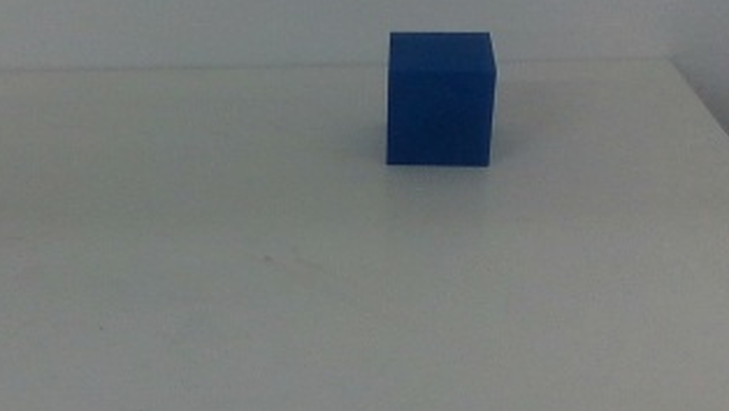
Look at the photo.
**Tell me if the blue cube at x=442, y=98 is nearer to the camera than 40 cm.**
No.

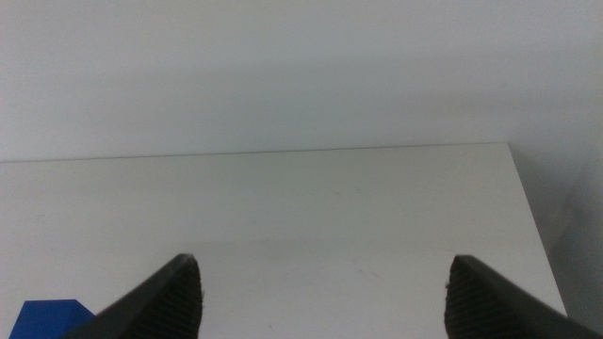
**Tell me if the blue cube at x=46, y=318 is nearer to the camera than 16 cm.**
No.

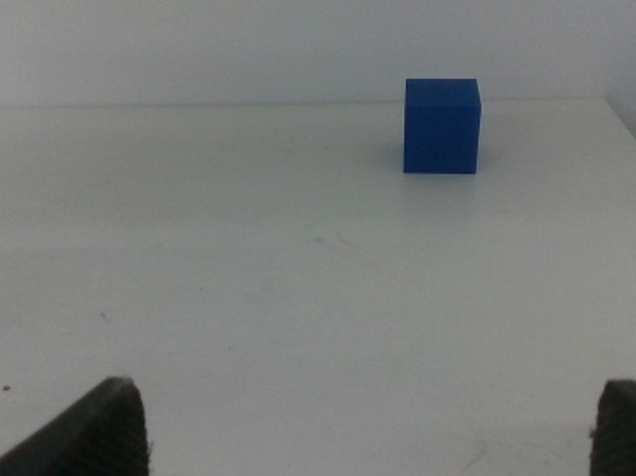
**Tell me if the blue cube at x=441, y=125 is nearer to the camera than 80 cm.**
Yes.

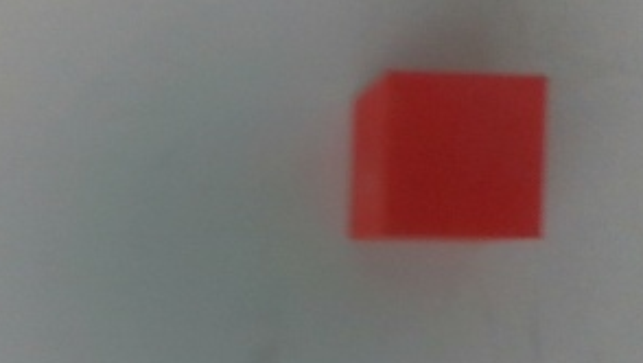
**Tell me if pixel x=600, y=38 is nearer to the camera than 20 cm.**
No.

